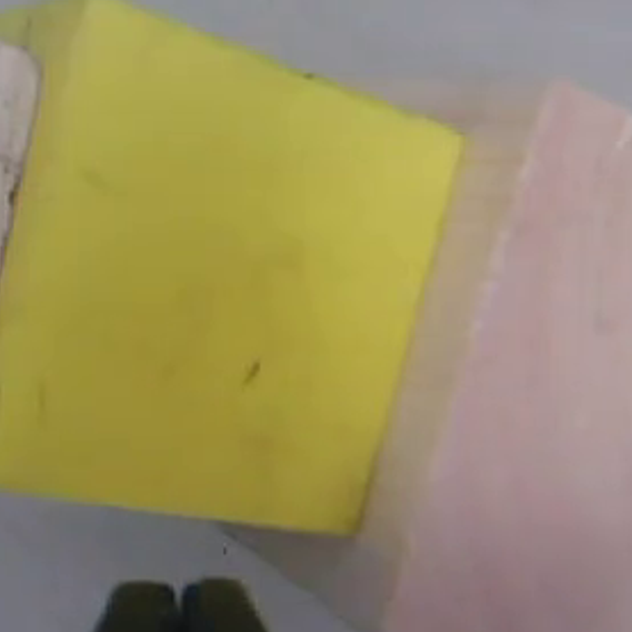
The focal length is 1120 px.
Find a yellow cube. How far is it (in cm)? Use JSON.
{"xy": [227, 224], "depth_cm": 13.8}
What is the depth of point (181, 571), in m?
0.351
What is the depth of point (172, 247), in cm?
13.6
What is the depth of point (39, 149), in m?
0.129
